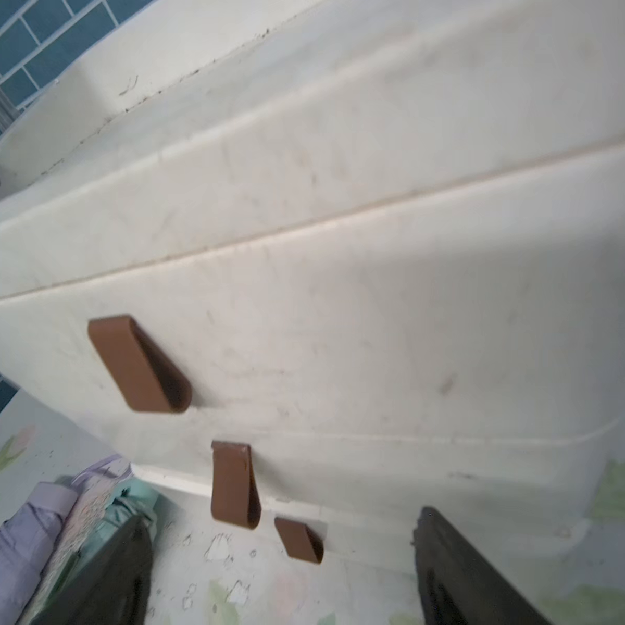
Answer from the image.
Q1. How far away is the brown handle at pixel <155, 389> from the hand's fingertips? I need it in millimeters.
A1. 52 mm

